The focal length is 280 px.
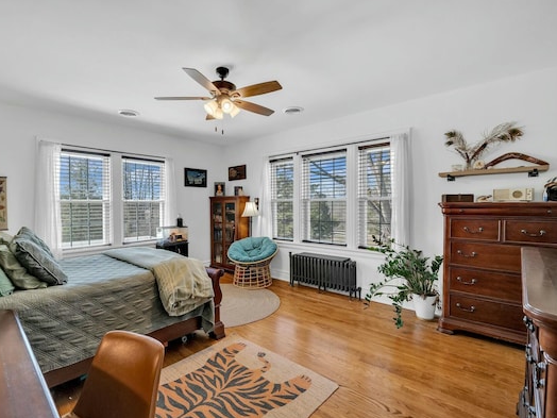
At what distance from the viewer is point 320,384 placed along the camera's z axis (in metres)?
2.14

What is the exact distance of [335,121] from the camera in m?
4.27

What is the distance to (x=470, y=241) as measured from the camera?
9.45 feet

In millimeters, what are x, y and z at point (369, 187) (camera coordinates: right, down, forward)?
(1270, -304, 4051)

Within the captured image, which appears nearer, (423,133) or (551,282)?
(551,282)

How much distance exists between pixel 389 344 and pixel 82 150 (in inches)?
180

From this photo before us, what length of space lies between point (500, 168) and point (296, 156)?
2660 mm

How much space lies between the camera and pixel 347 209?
421cm

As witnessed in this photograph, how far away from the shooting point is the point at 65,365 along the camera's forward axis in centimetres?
187

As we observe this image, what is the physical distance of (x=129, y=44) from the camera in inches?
83.3

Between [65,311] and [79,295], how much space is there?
127 mm

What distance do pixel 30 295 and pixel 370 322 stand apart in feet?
10.3

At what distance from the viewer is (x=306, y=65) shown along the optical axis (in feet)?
8.38

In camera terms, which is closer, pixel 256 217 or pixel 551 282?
pixel 551 282

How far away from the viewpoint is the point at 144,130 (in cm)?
452

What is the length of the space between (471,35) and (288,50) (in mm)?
1381

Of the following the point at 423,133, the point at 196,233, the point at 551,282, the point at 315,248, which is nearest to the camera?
the point at 551,282

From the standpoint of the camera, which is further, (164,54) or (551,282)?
(164,54)

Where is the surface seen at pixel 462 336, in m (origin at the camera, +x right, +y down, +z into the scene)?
(1.83, 1.27, 2.93)

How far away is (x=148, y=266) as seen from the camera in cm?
252

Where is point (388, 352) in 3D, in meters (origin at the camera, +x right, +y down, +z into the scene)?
(0.98, 1.29, 2.61)

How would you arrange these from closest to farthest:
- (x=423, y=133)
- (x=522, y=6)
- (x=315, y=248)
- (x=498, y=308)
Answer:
(x=522, y=6)
(x=498, y=308)
(x=423, y=133)
(x=315, y=248)

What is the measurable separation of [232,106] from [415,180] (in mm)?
2452
